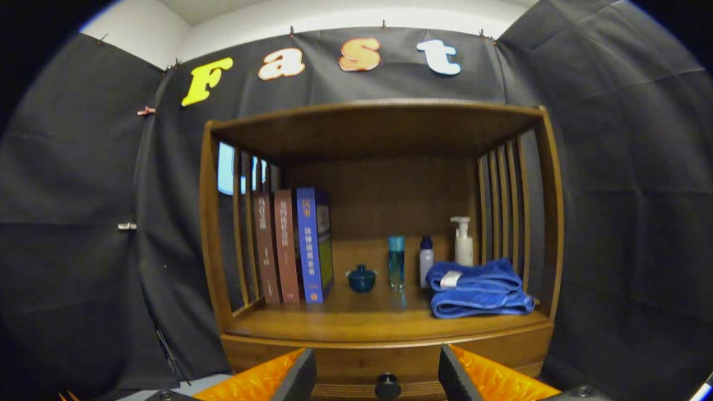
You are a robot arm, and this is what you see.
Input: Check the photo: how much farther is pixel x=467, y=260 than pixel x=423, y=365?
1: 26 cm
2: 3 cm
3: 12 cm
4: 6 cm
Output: 1
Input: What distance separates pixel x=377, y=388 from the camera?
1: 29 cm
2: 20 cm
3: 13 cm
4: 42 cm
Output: 1
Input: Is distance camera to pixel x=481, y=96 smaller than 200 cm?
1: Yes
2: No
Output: 1
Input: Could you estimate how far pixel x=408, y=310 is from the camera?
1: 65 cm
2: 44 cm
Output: 2
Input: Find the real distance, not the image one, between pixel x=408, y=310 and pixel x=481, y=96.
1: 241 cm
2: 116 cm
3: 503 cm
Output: 2
